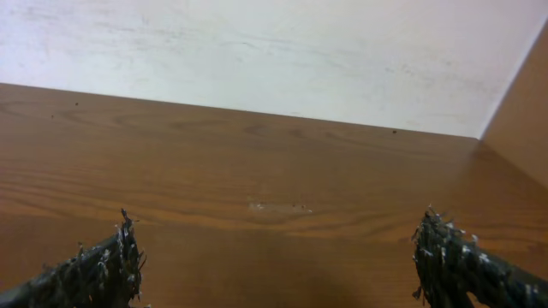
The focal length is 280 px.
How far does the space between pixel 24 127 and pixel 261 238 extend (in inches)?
16.87

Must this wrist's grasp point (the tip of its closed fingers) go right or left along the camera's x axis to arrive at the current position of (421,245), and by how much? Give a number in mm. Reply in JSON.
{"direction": "right", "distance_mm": 51}

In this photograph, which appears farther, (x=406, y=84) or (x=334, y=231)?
(x=406, y=84)

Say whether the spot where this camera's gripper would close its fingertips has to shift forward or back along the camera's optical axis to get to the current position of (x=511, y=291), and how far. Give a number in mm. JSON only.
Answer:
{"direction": "back", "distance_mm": 36}

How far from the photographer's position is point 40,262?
252 millimetres

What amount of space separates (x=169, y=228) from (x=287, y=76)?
38.8 centimetres

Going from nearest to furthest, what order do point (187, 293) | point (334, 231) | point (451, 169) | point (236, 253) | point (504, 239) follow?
point (187, 293)
point (236, 253)
point (334, 231)
point (504, 239)
point (451, 169)

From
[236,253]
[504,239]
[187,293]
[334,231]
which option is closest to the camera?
[187,293]

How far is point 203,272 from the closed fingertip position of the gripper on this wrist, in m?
0.198

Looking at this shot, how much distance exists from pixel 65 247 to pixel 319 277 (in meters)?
0.251

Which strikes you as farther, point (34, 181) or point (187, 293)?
point (34, 181)

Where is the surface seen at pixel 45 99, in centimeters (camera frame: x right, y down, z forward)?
(-43.6, -10.3, 53.1)

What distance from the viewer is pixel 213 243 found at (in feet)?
0.968

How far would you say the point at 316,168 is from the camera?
0.448m

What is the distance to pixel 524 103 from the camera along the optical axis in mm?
562

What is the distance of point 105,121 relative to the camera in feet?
1.611

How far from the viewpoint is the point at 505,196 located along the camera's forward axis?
17.72 inches

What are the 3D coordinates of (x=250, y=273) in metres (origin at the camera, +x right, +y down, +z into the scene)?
(-0.020, 0.118, 0.270)

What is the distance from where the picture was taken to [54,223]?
11.41 inches

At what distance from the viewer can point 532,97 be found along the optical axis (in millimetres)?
549

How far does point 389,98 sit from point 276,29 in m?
0.286

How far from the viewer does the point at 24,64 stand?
54.5 centimetres

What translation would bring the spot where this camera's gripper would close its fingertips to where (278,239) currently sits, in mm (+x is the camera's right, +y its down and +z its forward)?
(8, 62, 217)

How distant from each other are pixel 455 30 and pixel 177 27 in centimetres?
53.5

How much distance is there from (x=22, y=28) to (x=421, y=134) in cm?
83.3

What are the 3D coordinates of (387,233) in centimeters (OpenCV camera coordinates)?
(14.2, 10.0, 34.0)

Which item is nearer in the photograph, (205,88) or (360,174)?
(360,174)
